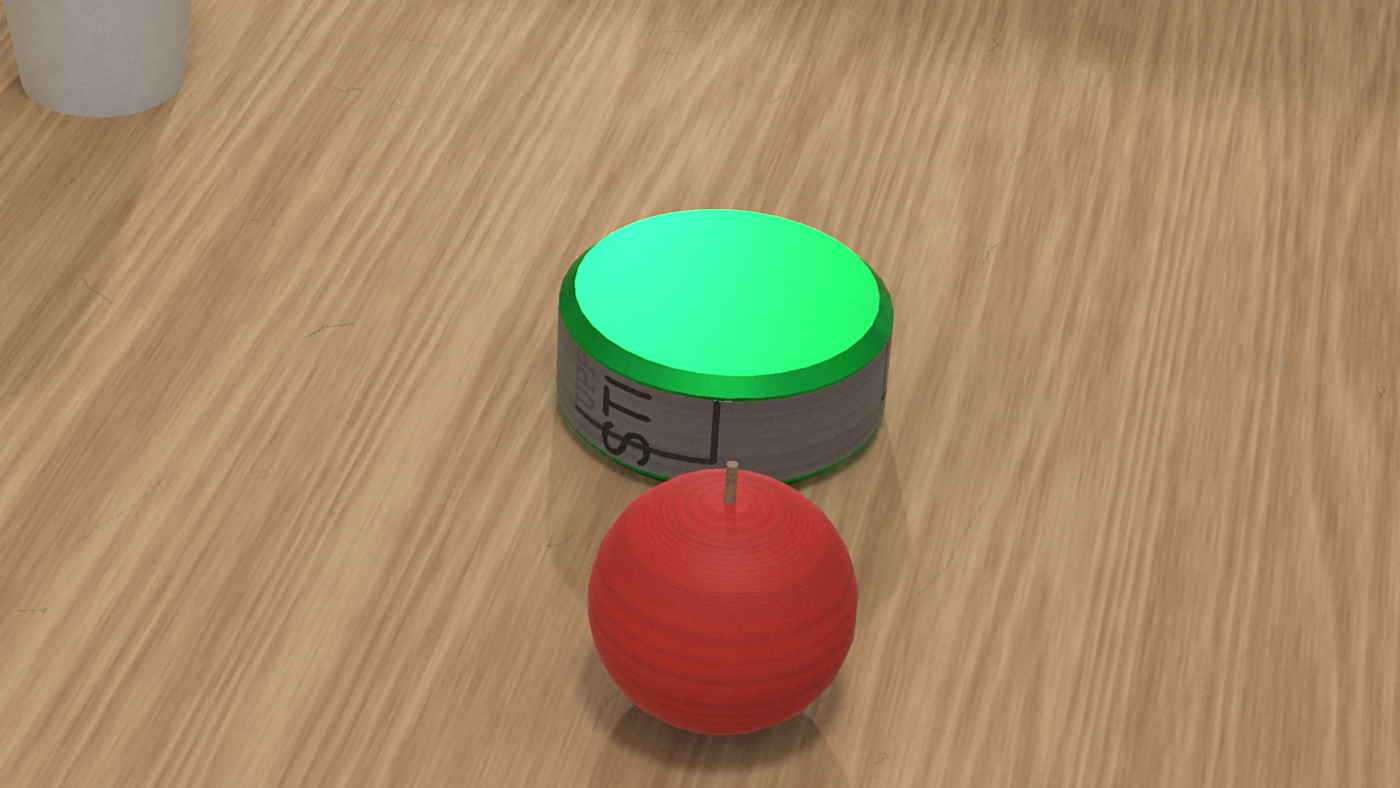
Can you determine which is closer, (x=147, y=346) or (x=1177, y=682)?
(x=1177, y=682)

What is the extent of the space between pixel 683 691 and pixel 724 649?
0.014m

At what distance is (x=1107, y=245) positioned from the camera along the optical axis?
0.882m

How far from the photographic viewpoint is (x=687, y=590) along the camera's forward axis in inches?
26.30

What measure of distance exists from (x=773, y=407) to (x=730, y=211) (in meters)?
0.080

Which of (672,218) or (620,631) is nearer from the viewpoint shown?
(620,631)

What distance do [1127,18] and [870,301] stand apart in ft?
0.815

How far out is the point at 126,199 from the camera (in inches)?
34.49

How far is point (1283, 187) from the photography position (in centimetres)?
91.4

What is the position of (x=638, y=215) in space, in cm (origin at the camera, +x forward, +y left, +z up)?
(88.3, 1.7, 5.0)

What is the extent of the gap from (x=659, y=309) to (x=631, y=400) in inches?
1.09

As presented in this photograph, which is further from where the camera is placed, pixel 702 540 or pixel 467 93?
pixel 467 93

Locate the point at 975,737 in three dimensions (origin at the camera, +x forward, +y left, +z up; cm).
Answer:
(70.5, -6.2, -7.8)

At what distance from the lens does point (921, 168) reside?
91.2cm

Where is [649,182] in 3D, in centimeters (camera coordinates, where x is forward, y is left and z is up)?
(89.8, 1.5, 6.1)

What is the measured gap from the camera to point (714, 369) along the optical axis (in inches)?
29.88

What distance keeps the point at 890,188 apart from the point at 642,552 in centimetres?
25.4

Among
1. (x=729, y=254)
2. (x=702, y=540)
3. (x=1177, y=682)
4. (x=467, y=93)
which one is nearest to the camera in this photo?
(x=702, y=540)

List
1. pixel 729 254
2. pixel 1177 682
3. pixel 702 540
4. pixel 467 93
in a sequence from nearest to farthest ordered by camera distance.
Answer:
pixel 702 540 → pixel 1177 682 → pixel 729 254 → pixel 467 93

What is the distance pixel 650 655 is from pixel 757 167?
10.50 inches

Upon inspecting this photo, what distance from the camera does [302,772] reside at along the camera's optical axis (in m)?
0.684

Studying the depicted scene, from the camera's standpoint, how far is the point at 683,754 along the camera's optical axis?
2.282 feet

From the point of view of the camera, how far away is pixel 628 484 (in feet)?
2.551
